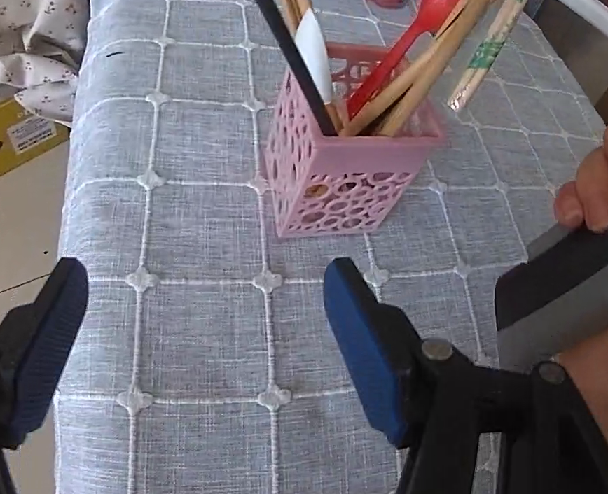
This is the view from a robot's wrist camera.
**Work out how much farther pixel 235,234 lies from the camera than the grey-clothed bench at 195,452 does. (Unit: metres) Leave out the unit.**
0.063

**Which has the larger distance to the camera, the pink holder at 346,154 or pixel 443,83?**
pixel 443,83

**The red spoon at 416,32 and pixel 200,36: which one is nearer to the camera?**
red spoon at 416,32

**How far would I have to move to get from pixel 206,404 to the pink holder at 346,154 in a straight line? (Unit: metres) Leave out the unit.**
0.146

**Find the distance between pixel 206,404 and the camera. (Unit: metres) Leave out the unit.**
0.215

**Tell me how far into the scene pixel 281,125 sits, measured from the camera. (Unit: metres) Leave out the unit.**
0.245

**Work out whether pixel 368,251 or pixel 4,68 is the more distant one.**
pixel 4,68

